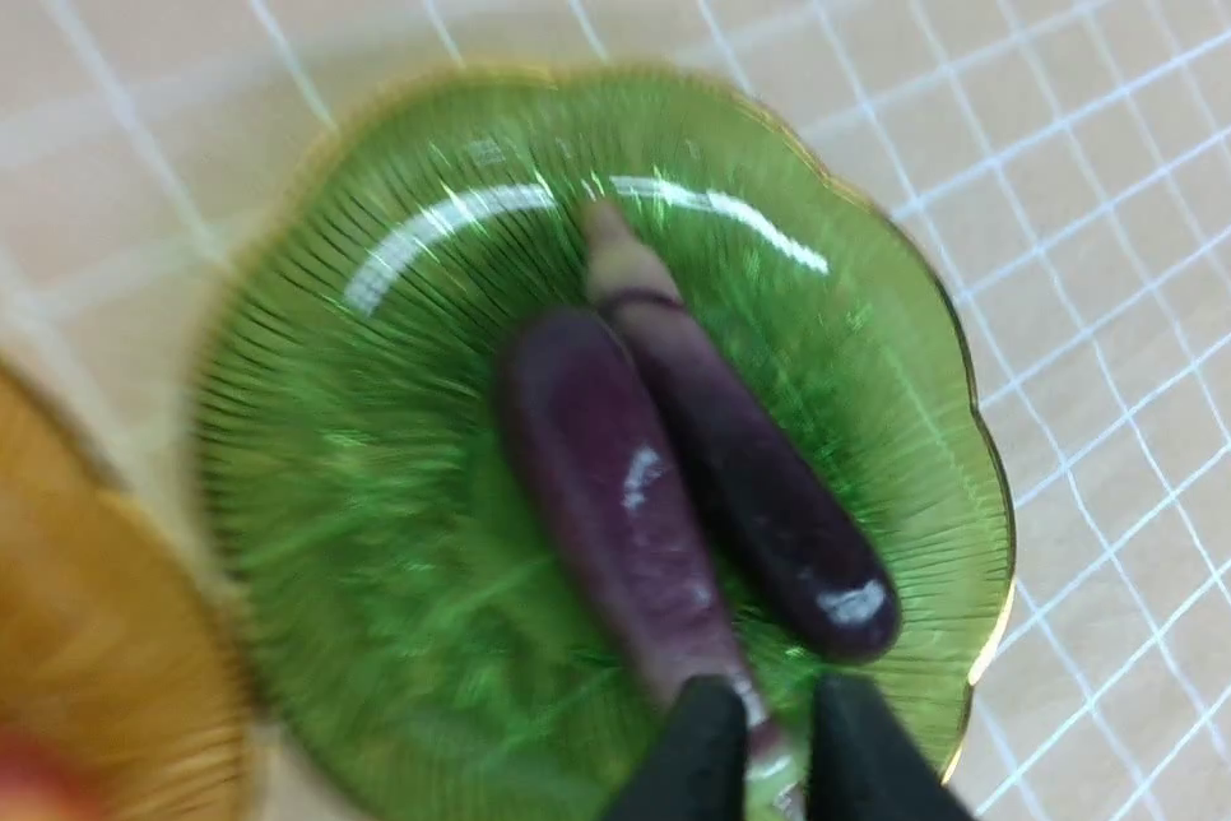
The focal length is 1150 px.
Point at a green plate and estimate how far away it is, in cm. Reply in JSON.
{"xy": [382, 740], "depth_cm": 29.7}
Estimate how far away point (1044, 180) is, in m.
0.506
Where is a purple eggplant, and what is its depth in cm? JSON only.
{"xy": [625, 510], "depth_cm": 30.7}
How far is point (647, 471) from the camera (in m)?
0.309
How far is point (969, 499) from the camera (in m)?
0.385
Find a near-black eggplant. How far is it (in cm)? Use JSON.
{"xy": [765, 473], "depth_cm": 32.9}
